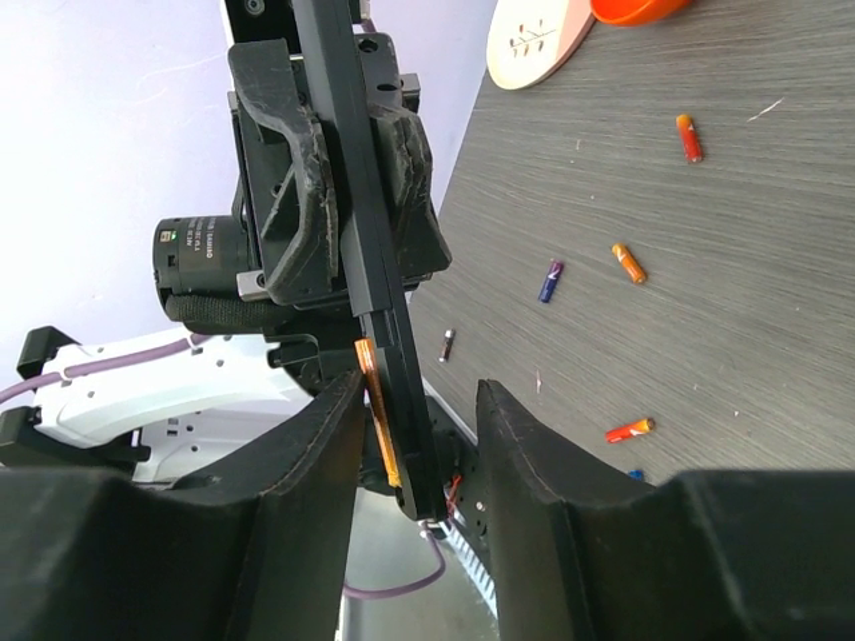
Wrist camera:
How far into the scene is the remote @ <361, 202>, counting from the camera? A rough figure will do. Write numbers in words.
Thirteen centimetres
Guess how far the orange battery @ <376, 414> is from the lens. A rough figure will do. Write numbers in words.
Fourteen centimetres
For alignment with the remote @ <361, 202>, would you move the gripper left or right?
Left
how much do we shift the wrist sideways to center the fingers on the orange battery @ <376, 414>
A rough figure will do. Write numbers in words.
Left by one centimetre
